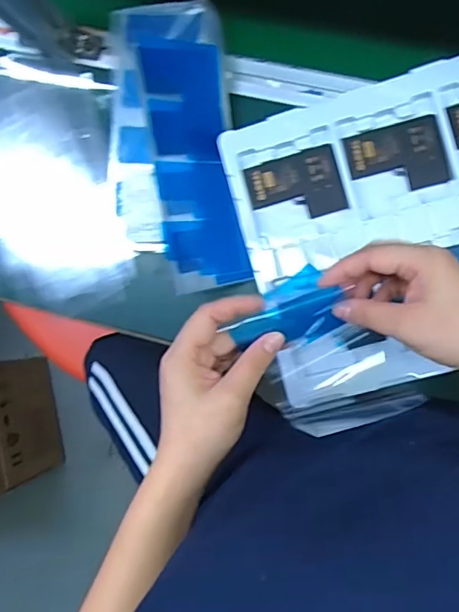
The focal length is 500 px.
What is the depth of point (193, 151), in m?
0.531
